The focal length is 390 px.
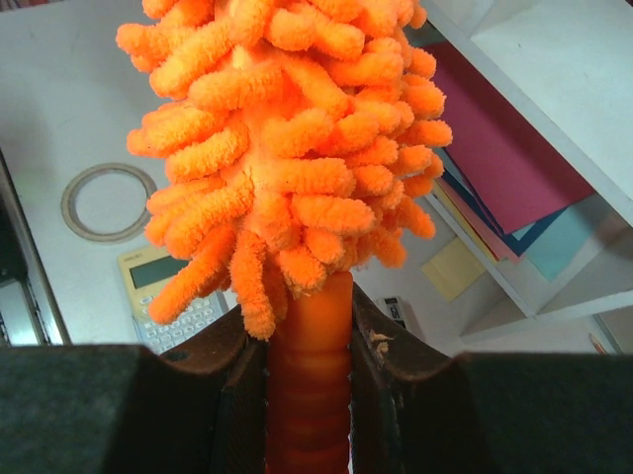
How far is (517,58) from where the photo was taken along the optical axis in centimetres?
24.1

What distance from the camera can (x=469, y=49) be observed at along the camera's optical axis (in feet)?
0.80

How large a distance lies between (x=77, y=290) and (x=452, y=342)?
39.1 cm

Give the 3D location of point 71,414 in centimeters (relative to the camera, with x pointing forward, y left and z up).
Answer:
(3.1, 2.0, -1.4)

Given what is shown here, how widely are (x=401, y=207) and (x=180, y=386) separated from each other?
0.08 metres

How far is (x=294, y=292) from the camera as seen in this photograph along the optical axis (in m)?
0.10

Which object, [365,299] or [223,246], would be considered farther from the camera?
[365,299]

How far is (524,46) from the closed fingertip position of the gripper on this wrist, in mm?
218

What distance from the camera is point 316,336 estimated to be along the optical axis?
97mm

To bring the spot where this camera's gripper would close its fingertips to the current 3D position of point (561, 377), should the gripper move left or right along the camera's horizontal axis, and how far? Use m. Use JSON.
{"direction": "right", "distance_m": 0.023}

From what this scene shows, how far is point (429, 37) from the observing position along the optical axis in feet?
1.34

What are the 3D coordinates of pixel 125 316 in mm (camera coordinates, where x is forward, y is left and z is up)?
(379, 185, -73)

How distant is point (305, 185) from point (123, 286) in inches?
14.35

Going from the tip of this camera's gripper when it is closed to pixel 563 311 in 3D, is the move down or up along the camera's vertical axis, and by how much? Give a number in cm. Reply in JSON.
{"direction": "down", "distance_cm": 3.6}

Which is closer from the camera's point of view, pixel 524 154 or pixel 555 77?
pixel 555 77

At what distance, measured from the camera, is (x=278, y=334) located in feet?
0.33

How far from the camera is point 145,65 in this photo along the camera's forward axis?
0.10 meters

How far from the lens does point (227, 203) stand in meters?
0.09

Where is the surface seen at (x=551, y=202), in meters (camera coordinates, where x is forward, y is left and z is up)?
(0.352, -0.213, 0.035)

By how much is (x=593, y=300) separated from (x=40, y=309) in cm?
46.9

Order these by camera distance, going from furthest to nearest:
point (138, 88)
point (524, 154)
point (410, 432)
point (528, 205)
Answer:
point (138, 88), point (524, 154), point (528, 205), point (410, 432)

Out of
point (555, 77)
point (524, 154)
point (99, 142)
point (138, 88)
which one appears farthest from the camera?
point (138, 88)

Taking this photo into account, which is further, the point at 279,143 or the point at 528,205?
the point at 528,205

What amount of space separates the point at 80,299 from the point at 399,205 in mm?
375

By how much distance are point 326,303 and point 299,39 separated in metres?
0.06

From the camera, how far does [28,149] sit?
42.7cm

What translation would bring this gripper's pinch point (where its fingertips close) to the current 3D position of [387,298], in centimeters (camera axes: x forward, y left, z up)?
(25.0, -7.5, -4.1)
